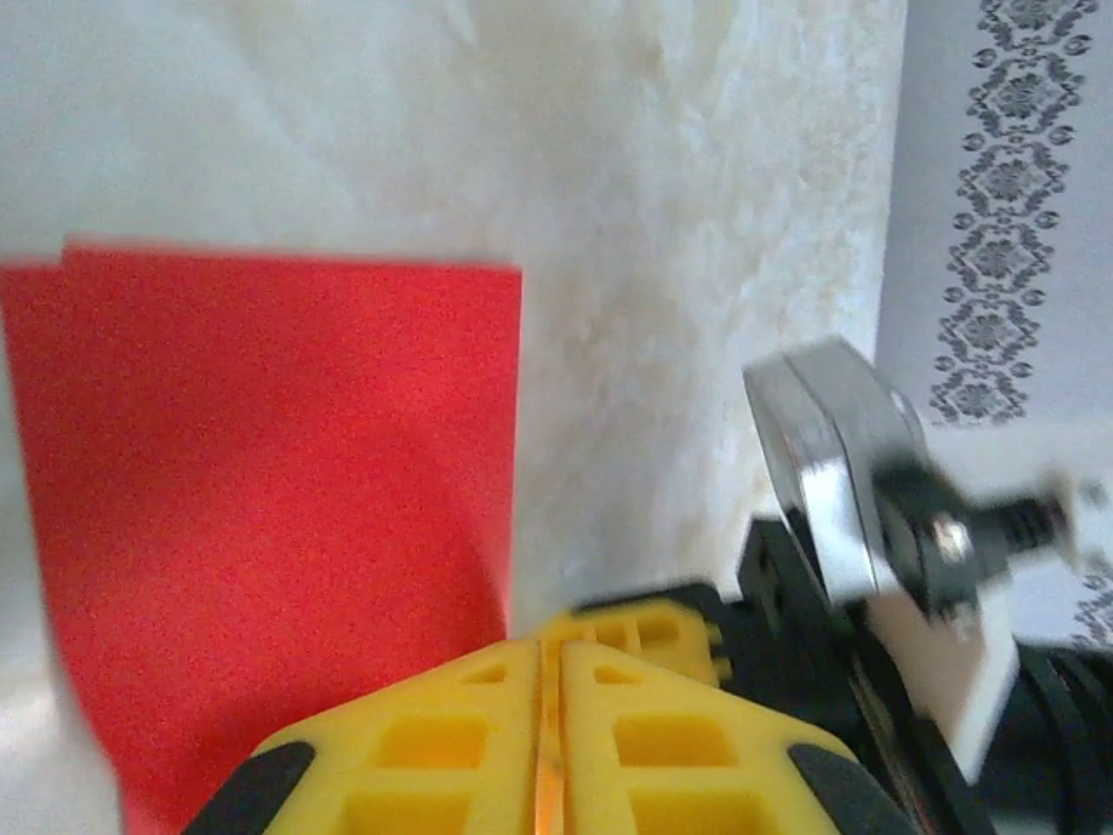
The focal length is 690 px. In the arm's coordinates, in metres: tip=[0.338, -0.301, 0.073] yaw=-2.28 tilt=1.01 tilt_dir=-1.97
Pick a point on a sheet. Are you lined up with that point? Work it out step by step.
Sheet: pixel (279, 505)
Where the gripper would land if it went straight down: (292, 575)
Offset right in the image ≈ -0.002 m
Offset up in the image ≈ 0.014 m
Image right, in the arm's axes = (cos(yaw), sin(yaw)) = (cos(-2.28), sin(-2.28)) = (-0.651, -0.759)
Image up, in the arm's axes = (-sin(yaw), cos(yaw)) = (0.759, -0.651)
Move = offset right * image right + offset up * image up = -0.002 * (-0.651, -0.759) + 0.014 * (0.759, -0.651) = (0.012, -0.008) m
Target = tip + move = (0.338, -0.301) + (0.012, -0.008) = (0.350, -0.309) m
Distance to move = sqrt(0.012^2 + (-0.008)^2) = 0.014 m
Lined up (within 0.02 m)? 0.014 < 0.02, so yes
